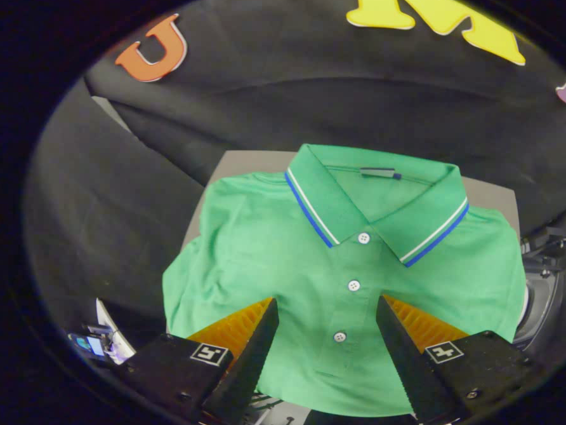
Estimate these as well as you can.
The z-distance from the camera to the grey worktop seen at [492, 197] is 4.6in.
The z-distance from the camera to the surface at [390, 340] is 3.3in.
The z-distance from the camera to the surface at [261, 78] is 16.1in.
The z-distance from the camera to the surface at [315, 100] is 18.2in.
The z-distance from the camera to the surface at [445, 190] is 4.7in.
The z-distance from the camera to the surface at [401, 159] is 5.9in.
